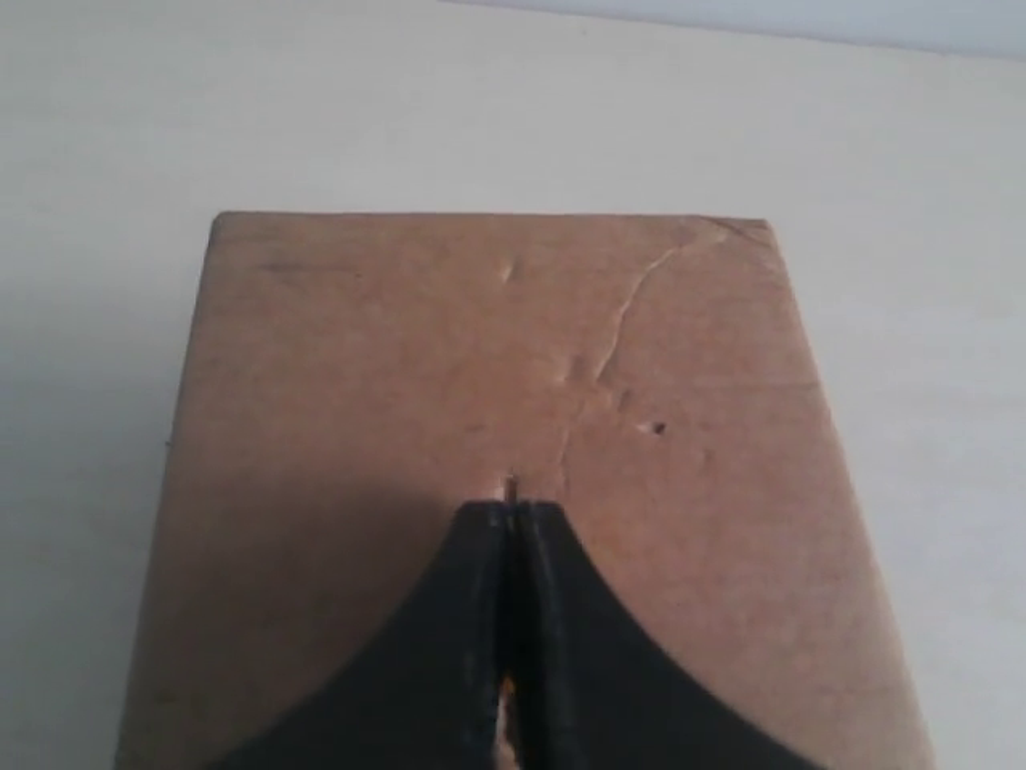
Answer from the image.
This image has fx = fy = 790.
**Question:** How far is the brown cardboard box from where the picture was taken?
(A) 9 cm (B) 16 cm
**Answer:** (B) 16 cm

